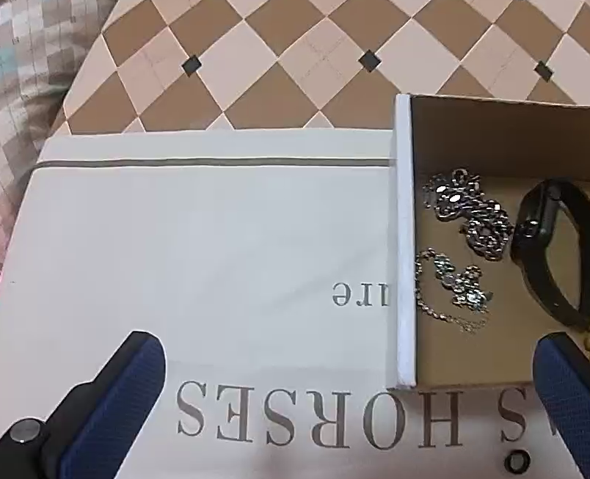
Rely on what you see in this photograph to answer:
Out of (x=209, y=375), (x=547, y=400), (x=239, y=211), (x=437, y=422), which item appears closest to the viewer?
(x=547, y=400)

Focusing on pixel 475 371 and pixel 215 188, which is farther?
pixel 215 188

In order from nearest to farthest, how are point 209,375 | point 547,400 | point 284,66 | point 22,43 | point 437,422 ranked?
point 547,400
point 437,422
point 209,375
point 284,66
point 22,43

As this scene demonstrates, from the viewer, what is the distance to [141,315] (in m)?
0.237

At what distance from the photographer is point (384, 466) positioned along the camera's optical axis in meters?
0.196

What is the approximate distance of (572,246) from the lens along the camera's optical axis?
21.6 centimetres

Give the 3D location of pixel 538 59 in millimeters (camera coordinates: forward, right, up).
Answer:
(261, 168, 124)

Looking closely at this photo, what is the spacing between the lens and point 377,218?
0.239 m

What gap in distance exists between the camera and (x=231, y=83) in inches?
11.05

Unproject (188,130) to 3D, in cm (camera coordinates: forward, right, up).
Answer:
(27.2, -6.8, 6.7)

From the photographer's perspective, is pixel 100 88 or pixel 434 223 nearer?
pixel 434 223

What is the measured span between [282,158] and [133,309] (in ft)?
0.396

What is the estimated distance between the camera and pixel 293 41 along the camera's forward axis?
0.287 m

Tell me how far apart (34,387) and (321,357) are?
0.174m

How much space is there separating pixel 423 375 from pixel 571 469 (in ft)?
0.326

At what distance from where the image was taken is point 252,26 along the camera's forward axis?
29.6 centimetres

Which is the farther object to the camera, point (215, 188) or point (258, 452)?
point (215, 188)

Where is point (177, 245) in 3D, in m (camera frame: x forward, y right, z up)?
(0.248, -0.066, -0.004)

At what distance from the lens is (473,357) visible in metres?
0.207

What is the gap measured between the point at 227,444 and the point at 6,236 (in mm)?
247

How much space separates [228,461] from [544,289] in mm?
180

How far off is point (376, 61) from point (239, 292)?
0.169 meters

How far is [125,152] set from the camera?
0.273m
